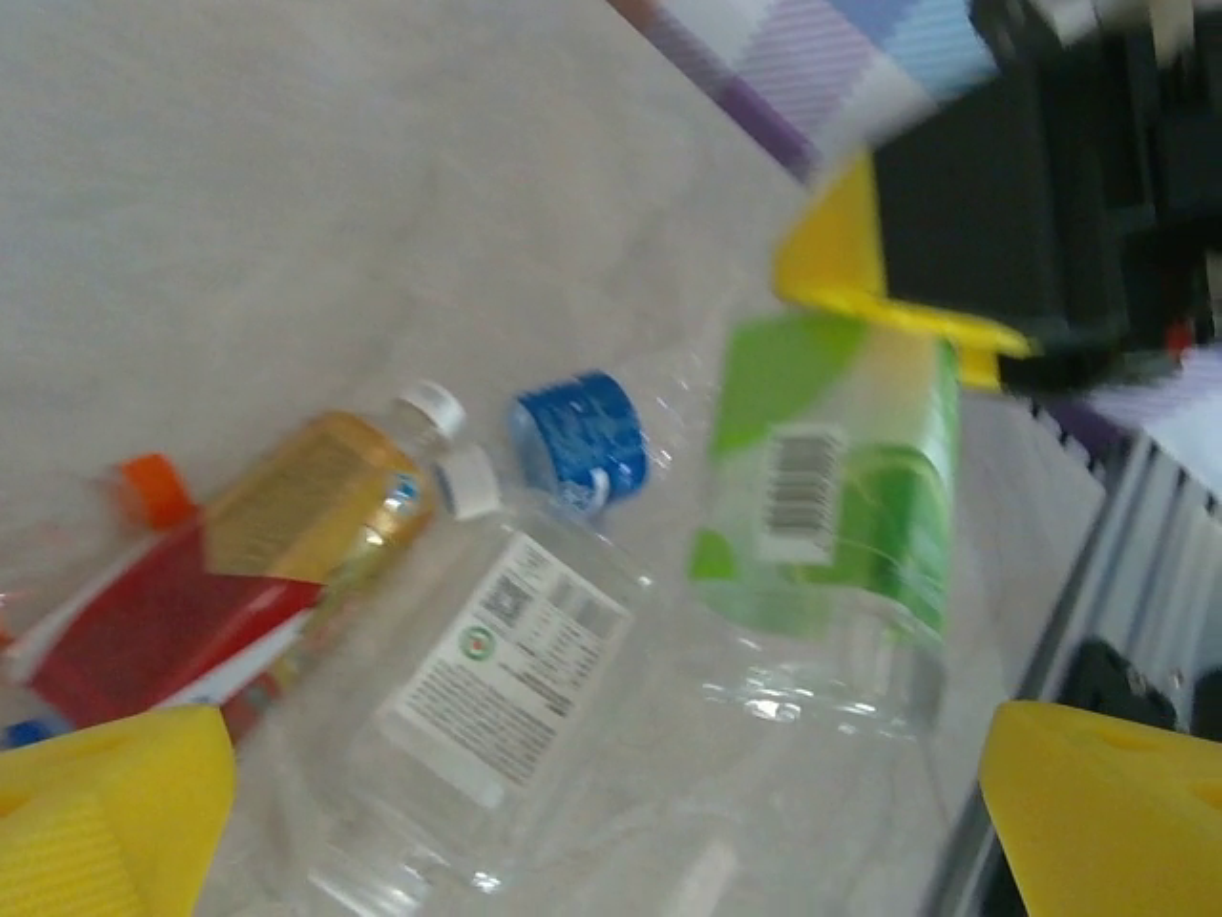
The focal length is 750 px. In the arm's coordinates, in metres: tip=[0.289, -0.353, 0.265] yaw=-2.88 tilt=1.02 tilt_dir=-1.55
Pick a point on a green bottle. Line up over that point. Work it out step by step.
Green bottle: pixel (842, 478)
Going straight down, the gripper lands at: (381, 840)
Gap right in the picture ≈ 0.070 m
Gap up in the picture ≈ 0.065 m
Picture right, in the arm's axes = (cos(yaw), sin(yaw)) = (cos(-2.88), sin(-2.88)) = (-0.966, -0.259)
Picture up, in the arm's axes = (-sin(yaw), cos(yaw)) = (0.259, -0.966)
Move = gap right × picture right + gap up × picture up = 0.070 × (-0.966, -0.259) + 0.065 × (0.259, -0.966) = (-0.051, -0.081) m
New position = tip + move = (0.289, -0.353) + (-0.051, -0.081) = (0.238, -0.434) m
Length of the move = √((-0.051)² + (-0.081)²) = 0.096 m
Lined up to begin with (within 0.02 m)? 0.096 ≥ 0.02, so no
